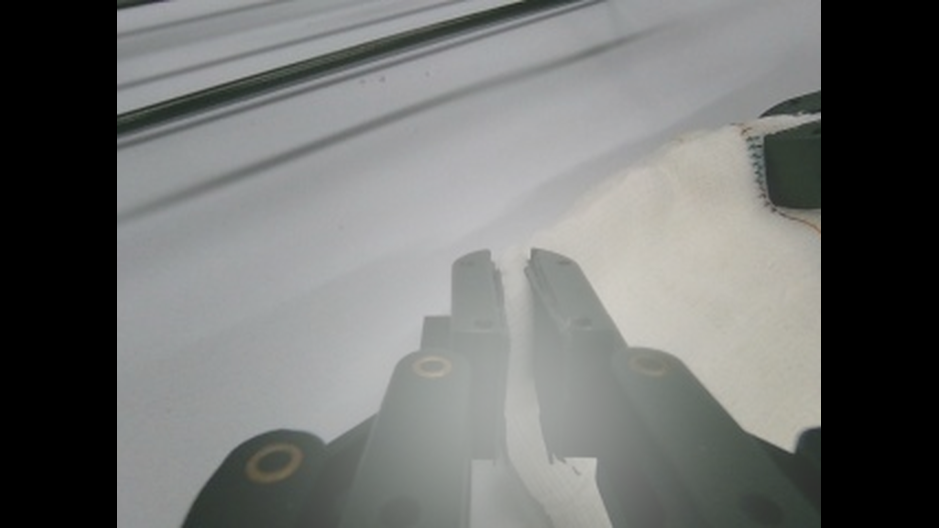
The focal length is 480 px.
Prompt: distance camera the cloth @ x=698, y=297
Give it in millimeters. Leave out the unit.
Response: 98

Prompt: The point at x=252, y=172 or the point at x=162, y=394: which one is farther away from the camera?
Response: point at x=252, y=172

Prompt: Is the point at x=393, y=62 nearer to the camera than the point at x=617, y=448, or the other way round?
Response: point at x=617, y=448

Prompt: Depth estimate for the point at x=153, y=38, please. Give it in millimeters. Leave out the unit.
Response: 133

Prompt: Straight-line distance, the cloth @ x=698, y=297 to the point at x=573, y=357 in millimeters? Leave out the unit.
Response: 43

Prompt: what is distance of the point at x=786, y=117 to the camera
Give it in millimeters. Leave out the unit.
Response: 128

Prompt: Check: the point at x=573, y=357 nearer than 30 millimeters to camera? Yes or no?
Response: no

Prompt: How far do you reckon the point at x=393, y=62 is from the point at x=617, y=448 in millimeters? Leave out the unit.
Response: 130

